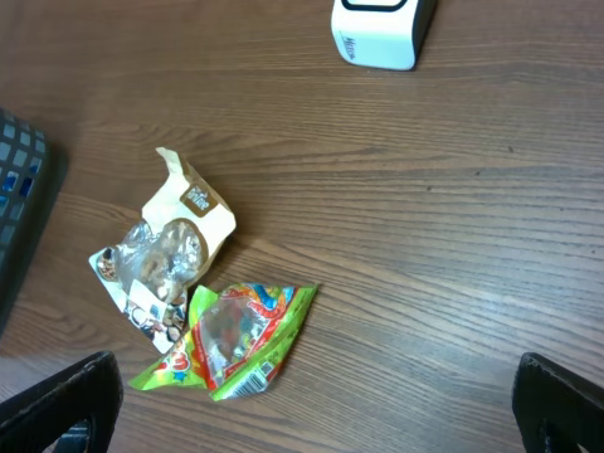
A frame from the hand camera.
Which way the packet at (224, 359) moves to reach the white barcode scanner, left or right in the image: right.
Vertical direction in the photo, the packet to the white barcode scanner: up.
